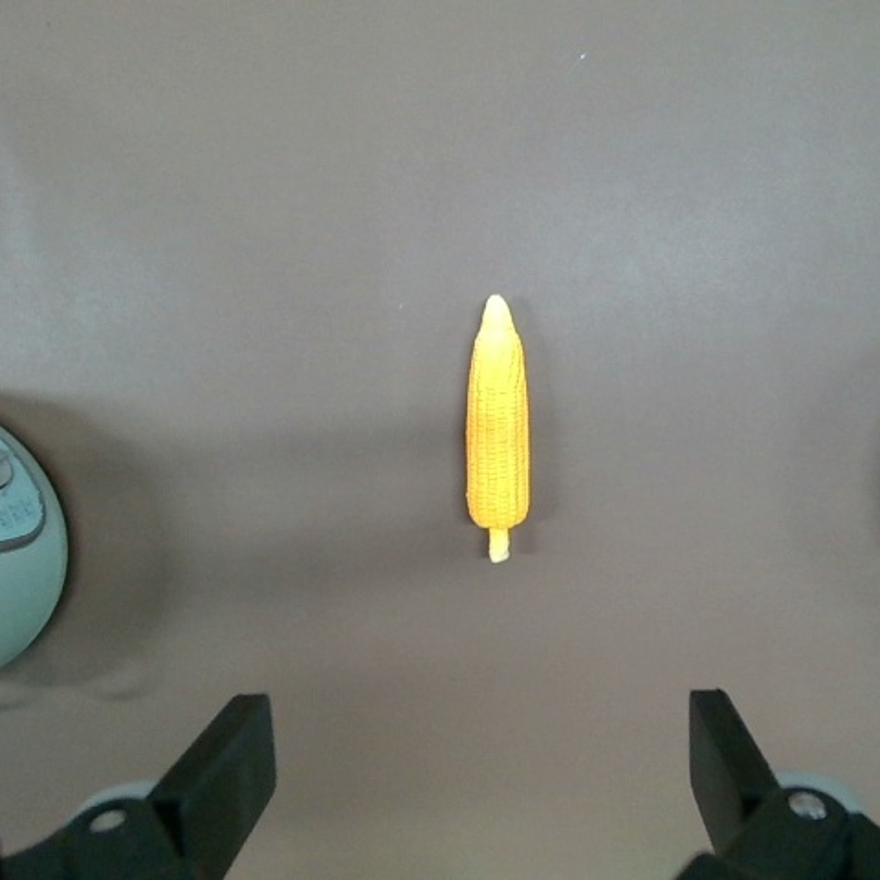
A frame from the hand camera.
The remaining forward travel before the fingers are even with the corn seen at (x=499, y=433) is 37.8 cm.
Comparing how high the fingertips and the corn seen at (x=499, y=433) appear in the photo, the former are lower.
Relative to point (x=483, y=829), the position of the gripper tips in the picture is higher.
